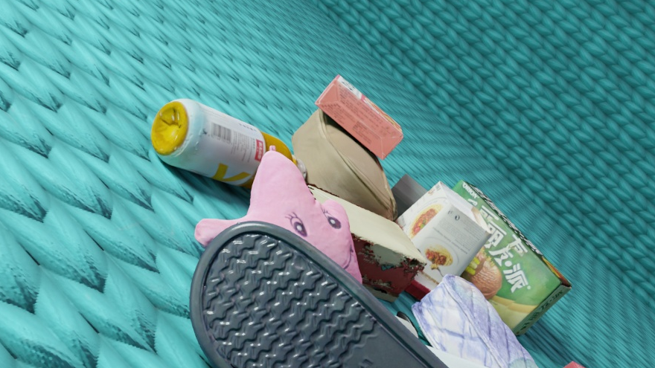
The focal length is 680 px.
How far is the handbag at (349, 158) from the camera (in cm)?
89.6
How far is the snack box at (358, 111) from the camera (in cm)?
90.6
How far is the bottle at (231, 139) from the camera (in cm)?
73.1
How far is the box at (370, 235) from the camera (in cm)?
75.9
